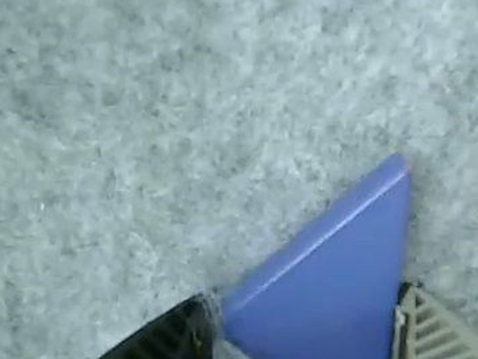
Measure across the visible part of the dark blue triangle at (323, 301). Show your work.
Real size ≈ 3.0 cm
Edge pixels: (232, 291), (393, 310)
Size in the image = √((393 − 232)² + (310 − 291)²) = 162 px
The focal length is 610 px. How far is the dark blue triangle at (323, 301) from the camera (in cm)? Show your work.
Distance = focal length × real size / size in the image = 610 × 3.0 / 162 = 11.3 cm
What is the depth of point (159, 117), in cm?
10.8
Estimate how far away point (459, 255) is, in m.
0.12
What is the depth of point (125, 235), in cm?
11.8
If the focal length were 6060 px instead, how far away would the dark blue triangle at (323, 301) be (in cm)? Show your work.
Distance = focal length × real size / size in the image = 6060 × 3.0 / 162 = 112.2 cm
